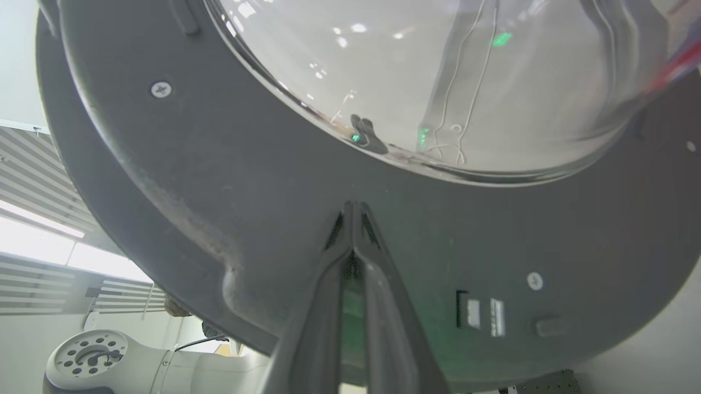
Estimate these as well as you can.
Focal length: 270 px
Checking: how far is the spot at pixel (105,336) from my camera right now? Approx. 37.4 centimeters.
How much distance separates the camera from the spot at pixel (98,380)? Approx. 33.0 centimeters.
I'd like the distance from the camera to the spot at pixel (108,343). Approx. 36.7 centimeters.
